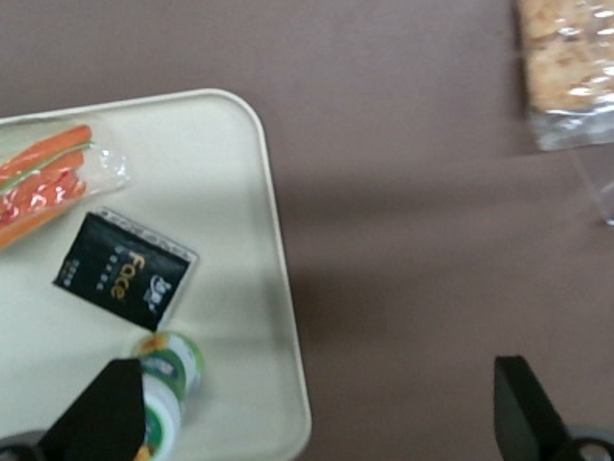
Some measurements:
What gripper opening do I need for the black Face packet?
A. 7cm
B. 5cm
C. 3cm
A. 7cm
